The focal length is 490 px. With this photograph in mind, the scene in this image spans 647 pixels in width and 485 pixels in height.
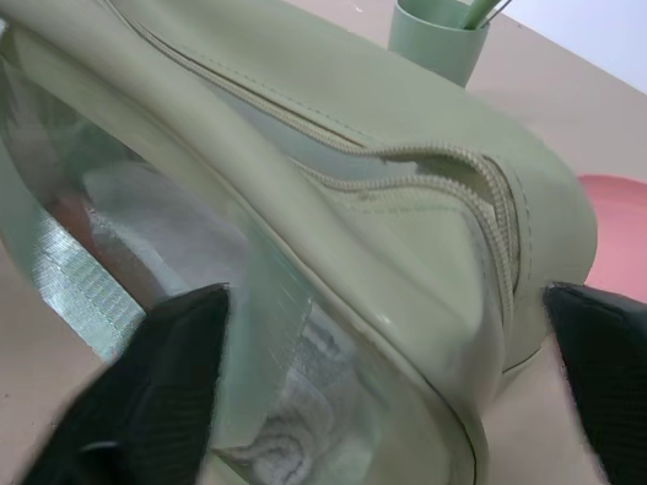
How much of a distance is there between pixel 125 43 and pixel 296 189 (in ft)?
0.166

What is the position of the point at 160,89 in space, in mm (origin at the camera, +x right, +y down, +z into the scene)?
(-34, -32, 102)

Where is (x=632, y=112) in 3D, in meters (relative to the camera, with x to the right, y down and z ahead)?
(0.343, -0.144, 0.522)

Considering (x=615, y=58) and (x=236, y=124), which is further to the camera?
(x=615, y=58)

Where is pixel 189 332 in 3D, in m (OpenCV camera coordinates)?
(-0.021, 0.014, 0.078)

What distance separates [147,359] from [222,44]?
118 millimetres

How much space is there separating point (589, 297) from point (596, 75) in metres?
0.619

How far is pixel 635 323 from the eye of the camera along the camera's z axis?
71mm

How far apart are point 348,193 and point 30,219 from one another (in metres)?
0.120

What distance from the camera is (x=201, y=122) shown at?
98mm

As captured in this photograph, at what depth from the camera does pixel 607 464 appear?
7.6 centimetres

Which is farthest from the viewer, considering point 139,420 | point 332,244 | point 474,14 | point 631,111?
point 631,111

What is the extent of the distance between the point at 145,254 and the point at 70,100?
0.183 feet

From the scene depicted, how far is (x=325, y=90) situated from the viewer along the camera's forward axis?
0.142 m

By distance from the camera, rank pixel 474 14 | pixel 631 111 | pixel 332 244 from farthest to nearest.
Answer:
pixel 631 111
pixel 474 14
pixel 332 244

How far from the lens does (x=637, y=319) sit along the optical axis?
72mm

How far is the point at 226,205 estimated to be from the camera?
0.104 meters

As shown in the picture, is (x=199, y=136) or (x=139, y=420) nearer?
(x=139, y=420)

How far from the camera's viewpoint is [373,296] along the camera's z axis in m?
0.088

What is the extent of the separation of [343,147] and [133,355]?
6.9 cm

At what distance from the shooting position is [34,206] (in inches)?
6.49

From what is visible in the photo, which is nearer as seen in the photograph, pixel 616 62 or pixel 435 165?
pixel 435 165

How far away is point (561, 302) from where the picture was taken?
9.2cm
